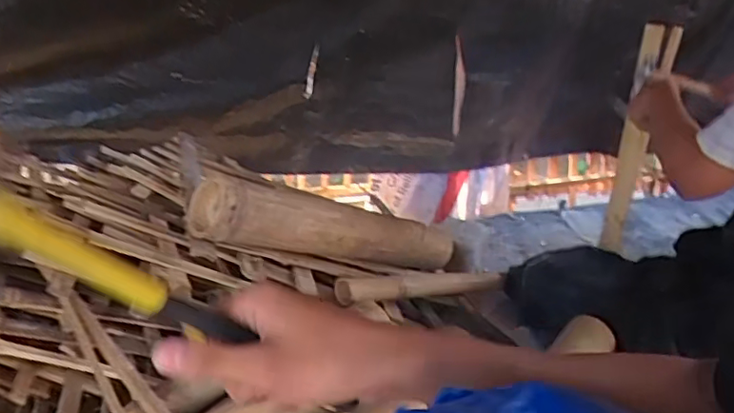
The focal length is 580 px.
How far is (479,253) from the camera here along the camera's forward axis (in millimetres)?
1265

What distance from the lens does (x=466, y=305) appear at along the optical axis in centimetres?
103.8

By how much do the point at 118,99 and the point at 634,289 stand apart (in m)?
1.562

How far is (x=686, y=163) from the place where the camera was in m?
0.836

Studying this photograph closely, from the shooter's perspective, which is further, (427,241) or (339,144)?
(339,144)

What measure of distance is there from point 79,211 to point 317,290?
378mm

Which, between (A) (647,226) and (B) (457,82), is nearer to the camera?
(A) (647,226)

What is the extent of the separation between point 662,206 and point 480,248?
25.52 inches

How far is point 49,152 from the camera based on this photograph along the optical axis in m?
1.739

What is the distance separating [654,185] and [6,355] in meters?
2.183

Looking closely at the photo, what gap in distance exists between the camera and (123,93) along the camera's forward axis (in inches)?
70.39

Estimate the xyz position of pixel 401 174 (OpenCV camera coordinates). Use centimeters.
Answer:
(11.9, -11.1, 201.2)

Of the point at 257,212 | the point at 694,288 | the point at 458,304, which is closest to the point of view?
the point at 257,212

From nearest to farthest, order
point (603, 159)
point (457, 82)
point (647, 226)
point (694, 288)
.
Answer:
point (694, 288), point (647, 226), point (457, 82), point (603, 159)

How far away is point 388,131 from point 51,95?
1.038 m

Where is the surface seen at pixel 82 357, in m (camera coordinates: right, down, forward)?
(-0.340, 0.180, 0.690)

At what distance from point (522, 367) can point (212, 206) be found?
20.74 inches

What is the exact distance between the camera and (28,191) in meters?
0.938

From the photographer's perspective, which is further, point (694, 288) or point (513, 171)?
point (513, 171)

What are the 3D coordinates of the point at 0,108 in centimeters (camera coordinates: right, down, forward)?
(-110.1, -29.3, 172.8)

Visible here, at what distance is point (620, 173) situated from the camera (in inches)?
50.96

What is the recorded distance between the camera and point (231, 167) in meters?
1.150

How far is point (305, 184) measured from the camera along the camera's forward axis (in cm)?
203.8
